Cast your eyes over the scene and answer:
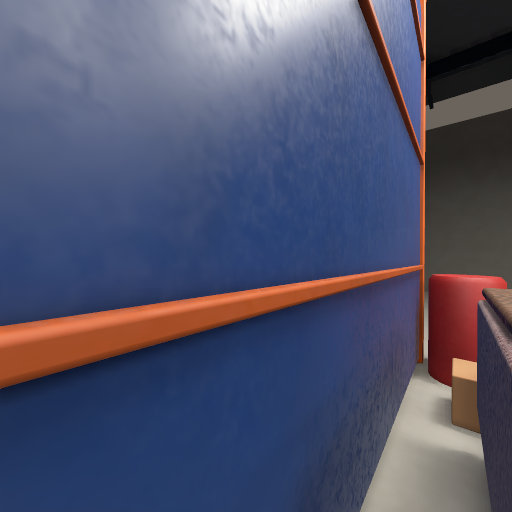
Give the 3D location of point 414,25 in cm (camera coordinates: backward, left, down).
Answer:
(-202.7, -128.9, -187.4)

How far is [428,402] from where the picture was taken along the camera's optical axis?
1734 millimetres

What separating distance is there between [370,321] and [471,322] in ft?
4.707

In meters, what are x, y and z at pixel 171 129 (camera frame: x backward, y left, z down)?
(-0.307, 0.104, -0.156)

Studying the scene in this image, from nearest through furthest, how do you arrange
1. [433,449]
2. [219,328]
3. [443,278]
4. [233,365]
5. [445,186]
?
[219,328]
[233,365]
[433,449]
[443,278]
[445,186]

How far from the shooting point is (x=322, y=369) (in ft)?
2.161

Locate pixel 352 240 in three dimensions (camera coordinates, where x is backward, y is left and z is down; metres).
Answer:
(-0.844, -0.327, -0.052)

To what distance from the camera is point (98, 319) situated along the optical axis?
22.3cm

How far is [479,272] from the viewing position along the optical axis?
6927mm

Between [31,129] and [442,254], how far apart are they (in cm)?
925.2

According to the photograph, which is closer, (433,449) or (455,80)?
(433,449)

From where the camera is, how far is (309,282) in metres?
0.566

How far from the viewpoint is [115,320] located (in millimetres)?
231

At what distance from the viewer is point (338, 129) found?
2.426 feet

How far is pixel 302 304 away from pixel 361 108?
0.790 m

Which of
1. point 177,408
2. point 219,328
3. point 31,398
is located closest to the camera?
point 31,398

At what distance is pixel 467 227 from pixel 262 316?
9.007m

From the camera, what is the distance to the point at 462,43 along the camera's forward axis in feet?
14.955

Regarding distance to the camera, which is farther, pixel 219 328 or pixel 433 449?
pixel 433 449

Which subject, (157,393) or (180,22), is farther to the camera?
(180,22)

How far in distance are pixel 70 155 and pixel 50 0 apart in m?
0.130

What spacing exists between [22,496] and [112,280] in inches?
7.23

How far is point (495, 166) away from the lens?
22.144ft
